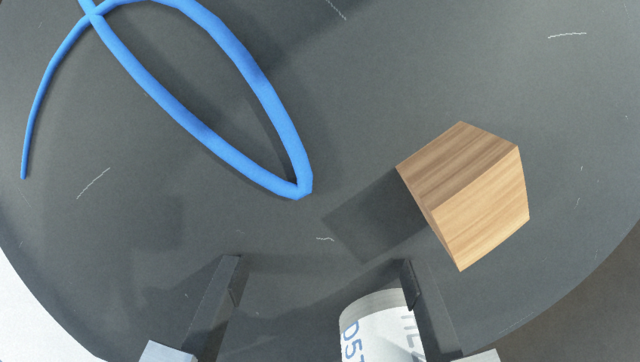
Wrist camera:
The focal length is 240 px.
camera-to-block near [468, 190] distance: 6.4 cm
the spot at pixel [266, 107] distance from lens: 8.3 cm
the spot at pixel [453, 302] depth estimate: 14.7 cm
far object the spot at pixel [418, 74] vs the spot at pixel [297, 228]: The spot at pixel [297, 228]
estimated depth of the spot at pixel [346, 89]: 8.7 cm
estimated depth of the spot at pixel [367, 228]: 11.4 cm
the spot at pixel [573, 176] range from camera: 10.5 cm
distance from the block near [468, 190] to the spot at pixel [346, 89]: 5.7 cm
